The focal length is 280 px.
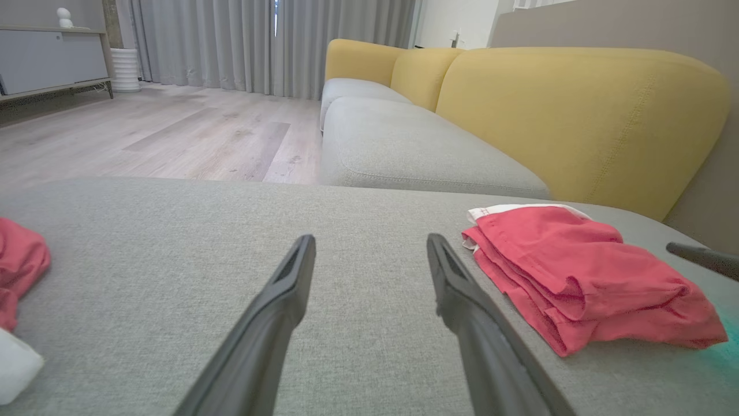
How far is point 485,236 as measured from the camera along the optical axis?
0.900 ft

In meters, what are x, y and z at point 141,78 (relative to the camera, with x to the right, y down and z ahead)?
(-2.547, -1.595, 3.048)

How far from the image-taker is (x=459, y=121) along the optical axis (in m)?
1.307

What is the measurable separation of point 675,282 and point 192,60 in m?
4.058

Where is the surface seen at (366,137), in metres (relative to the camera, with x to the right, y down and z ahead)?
(-0.006, -0.220, 0.750)

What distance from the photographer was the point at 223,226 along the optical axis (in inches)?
10.97

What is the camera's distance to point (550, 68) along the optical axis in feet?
2.643

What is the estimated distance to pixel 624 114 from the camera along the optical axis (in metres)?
0.590

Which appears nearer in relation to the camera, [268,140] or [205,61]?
[268,140]

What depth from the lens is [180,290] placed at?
20.2 centimetres

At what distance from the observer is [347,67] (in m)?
2.558

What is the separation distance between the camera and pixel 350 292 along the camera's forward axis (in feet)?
0.727

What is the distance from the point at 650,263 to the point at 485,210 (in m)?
0.142

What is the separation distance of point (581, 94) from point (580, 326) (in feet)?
2.417

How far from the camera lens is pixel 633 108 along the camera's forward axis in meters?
0.579

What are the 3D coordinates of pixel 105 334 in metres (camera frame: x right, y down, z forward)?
(-0.163, 0.071, 0.167)

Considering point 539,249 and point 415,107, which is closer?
point 539,249

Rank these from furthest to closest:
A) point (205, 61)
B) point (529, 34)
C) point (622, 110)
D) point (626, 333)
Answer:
point (205, 61)
point (529, 34)
point (622, 110)
point (626, 333)

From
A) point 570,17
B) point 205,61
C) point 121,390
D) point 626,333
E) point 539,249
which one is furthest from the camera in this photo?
point 205,61

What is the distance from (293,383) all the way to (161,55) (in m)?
4.071

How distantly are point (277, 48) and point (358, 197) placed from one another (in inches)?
137.84

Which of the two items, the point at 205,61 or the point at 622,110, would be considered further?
the point at 205,61

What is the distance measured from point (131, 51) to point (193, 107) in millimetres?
862
